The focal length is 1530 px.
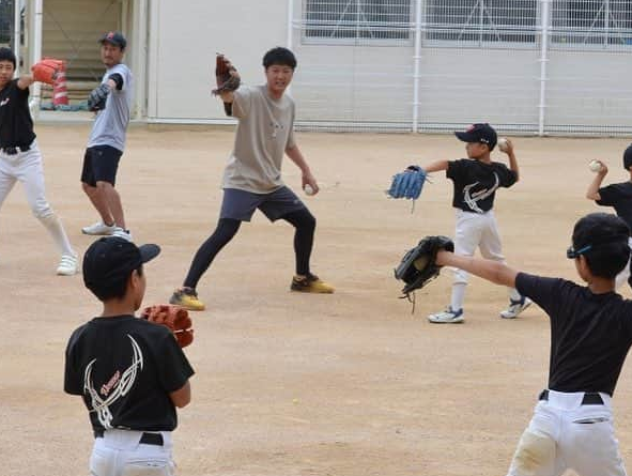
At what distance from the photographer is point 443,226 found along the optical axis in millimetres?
16893

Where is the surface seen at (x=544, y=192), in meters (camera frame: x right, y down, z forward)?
(3.03, -0.61, 20.24)

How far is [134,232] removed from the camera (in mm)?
15819

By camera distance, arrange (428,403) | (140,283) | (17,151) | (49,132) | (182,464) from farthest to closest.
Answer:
(49,132) → (17,151) → (428,403) → (182,464) → (140,283)

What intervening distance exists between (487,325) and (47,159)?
12.0 metres

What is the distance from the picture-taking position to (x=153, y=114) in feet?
91.4

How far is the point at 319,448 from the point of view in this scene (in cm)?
799

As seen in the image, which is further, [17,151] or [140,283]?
[17,151]

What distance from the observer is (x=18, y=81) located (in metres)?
13.1

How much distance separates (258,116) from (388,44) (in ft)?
52.1

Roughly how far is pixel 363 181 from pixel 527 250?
587cm

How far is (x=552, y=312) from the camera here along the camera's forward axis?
5540 millimetres

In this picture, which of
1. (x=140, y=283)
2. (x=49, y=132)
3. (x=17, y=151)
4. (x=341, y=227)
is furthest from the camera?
(x=49, y=132)

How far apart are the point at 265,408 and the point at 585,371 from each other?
375 centimetres

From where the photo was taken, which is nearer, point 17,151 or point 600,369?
point 600,369

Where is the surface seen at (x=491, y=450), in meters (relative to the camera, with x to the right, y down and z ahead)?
(0.92, 1.12, 8.02)

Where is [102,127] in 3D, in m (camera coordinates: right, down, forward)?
(-2.03, -1.04, 14.59)

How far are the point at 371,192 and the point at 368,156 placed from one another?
4394mm

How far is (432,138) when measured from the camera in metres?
27.4

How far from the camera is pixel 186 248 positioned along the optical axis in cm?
1489

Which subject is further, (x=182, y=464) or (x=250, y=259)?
(x=250, y=259)

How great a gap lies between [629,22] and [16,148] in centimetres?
1741

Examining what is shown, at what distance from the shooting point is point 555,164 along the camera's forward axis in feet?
78.4
